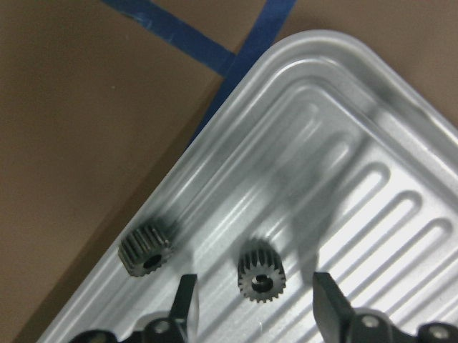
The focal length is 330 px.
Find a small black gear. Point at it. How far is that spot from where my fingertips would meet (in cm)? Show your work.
Where the fingertips would meet: at (254, 291), depth ≈ 16.0 cm
Small black gear: at (145, 249), depth ≈ 14.2 cm
Ahead = object depth - fingertip depth = 14.2 - 16.0 = -1.8 cm
Right of the fingertips ≈ -4.8 cm
Down from the fingertips ≈ -2.4 cm
Distance = √(ahead² + right² + down²) = √((-1.8)² + (-4.8)² + (-2.4)²) = 5.7 cm
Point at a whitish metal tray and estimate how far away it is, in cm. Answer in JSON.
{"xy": [325, 160], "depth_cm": 14.3}
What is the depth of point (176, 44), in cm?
13.5
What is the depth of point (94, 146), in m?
0.148
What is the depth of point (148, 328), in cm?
11.0
